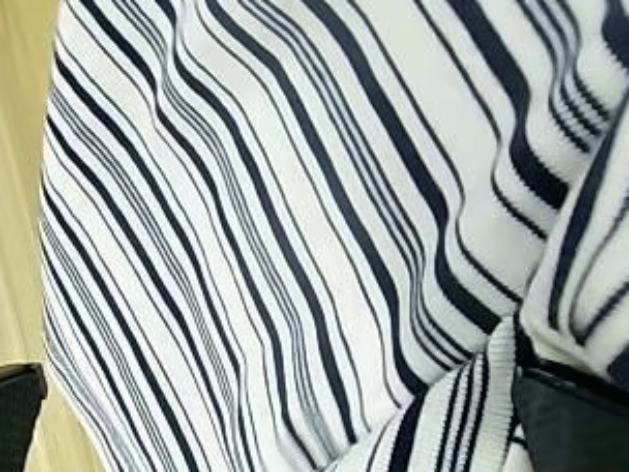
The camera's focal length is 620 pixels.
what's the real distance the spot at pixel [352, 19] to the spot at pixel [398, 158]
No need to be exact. 3cm.
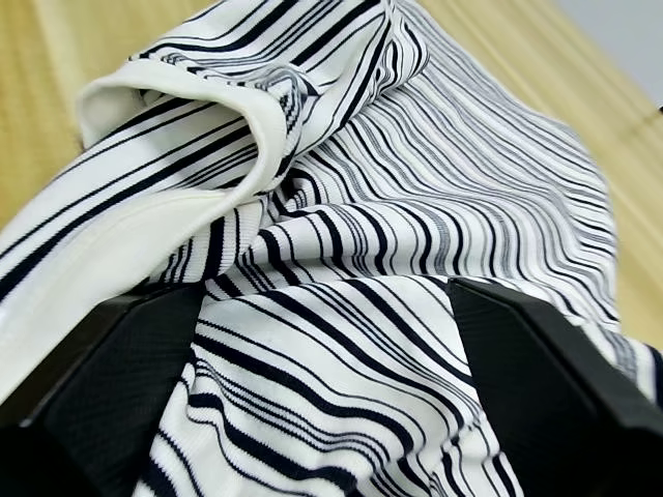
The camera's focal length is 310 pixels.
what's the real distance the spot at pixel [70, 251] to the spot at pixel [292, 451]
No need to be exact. 8cm.
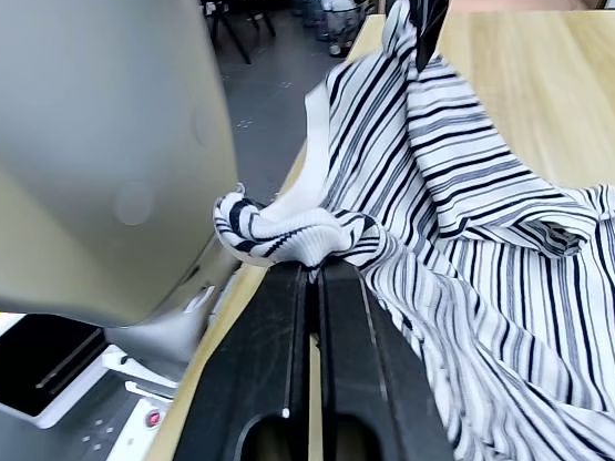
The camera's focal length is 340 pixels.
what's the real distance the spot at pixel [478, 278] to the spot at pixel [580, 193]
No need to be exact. 12cm.
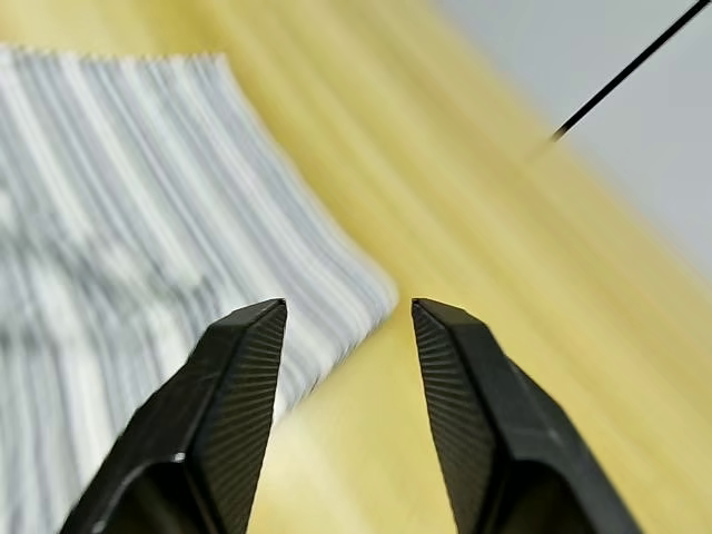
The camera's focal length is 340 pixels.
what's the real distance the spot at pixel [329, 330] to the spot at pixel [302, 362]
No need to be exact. 3cm.
